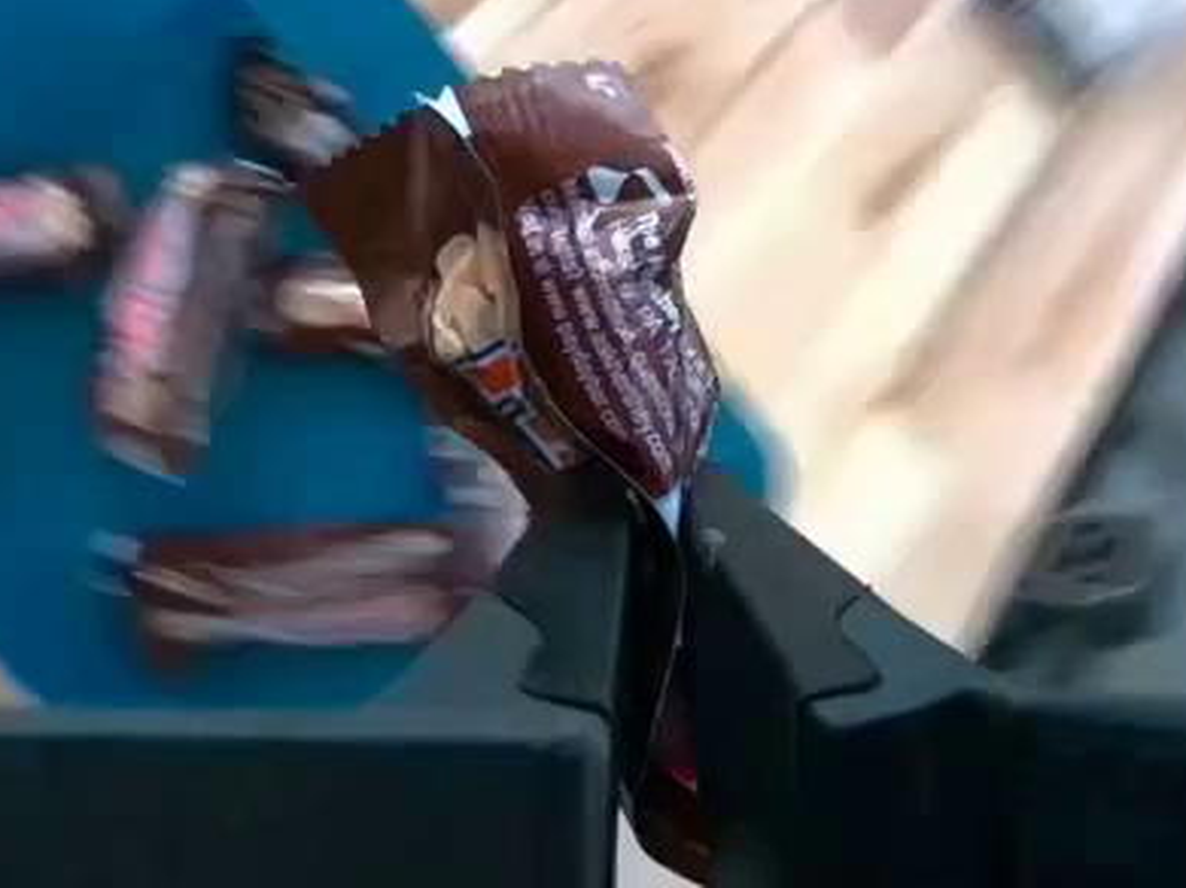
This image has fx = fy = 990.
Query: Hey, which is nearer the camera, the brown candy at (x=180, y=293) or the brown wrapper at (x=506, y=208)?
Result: the brown wrapper
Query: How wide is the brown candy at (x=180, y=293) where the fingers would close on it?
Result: 3.5 centimeters
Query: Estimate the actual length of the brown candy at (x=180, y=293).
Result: 8.6 centimeters
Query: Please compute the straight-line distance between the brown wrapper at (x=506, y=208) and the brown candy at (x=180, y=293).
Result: 19.9 centimeters
